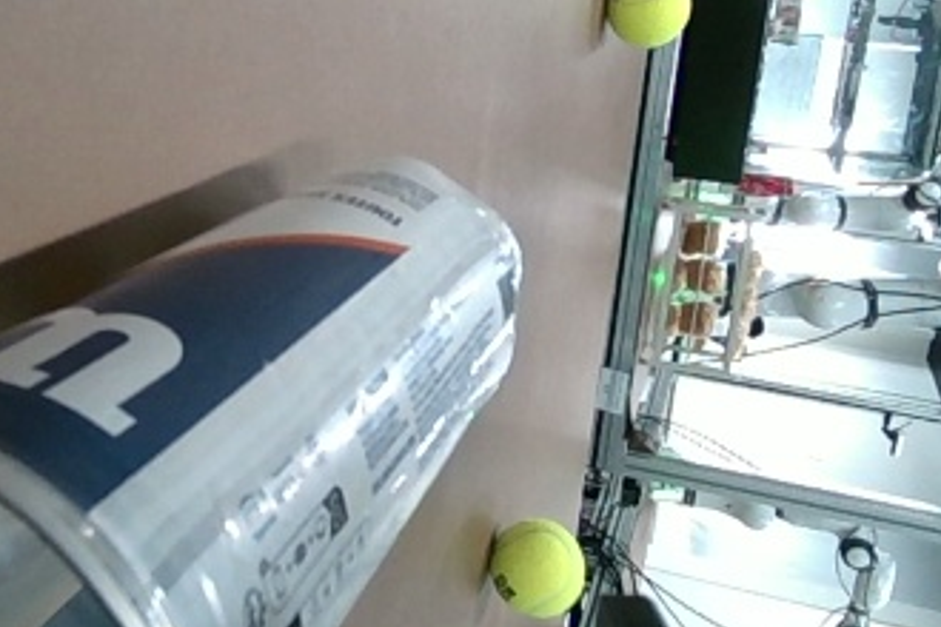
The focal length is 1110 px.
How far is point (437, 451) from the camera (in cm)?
22.4
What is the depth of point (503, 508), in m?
0.796
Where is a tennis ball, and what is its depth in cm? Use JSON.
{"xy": [537, 560], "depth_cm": 75.5}
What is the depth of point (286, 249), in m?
0.213
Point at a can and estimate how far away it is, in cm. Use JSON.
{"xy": [149, 494], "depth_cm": 14.2}
